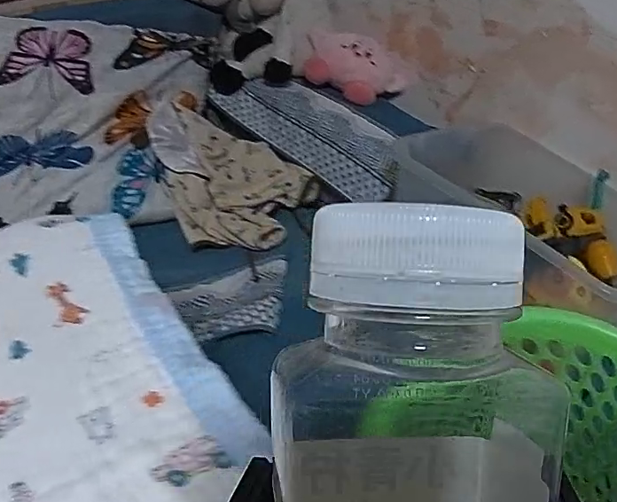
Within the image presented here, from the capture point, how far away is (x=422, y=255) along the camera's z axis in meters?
0.094

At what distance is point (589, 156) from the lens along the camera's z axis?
34.04 inches

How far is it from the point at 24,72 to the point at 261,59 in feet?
1.661

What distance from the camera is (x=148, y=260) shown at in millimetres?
927

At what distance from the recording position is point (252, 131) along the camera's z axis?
116.8 centimetres

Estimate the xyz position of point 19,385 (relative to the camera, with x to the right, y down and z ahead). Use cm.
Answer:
(-19.9, 8.1, 32.5)

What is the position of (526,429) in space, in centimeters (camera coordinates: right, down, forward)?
(3.8, 3.1, 8.6)

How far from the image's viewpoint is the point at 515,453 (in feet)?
0.282

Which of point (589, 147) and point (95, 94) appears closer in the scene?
point (589, 147)

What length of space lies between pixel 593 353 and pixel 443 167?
0.612m

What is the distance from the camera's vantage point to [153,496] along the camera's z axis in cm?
27.7

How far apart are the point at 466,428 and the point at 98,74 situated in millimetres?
1095

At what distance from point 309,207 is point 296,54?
33.8cm

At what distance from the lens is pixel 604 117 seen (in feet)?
2.697

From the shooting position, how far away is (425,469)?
8.7cm

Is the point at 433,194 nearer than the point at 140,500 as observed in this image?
No

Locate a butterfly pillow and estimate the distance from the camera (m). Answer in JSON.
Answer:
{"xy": [45, 119], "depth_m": 0.944}
